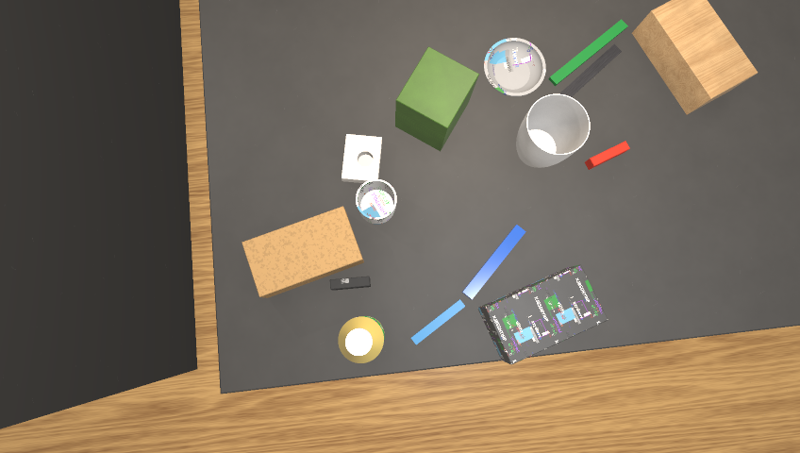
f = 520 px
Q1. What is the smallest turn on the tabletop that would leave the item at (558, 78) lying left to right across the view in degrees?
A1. 40

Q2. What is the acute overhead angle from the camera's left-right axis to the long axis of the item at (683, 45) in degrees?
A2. 61

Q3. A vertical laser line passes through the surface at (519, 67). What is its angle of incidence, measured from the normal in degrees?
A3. 0

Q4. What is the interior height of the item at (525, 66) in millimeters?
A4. 19

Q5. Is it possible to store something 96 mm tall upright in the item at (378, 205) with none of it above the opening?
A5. no

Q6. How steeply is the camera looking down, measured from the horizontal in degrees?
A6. 81

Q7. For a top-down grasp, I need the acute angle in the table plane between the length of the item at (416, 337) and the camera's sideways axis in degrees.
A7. 37

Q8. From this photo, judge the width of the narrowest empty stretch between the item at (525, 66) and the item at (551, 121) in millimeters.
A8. 42

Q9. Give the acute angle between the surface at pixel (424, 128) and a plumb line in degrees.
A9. 0

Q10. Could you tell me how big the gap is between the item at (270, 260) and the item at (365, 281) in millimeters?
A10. 9

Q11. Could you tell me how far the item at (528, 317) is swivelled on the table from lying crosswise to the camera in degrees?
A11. 24

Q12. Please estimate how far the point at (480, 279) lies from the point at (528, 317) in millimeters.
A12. 89

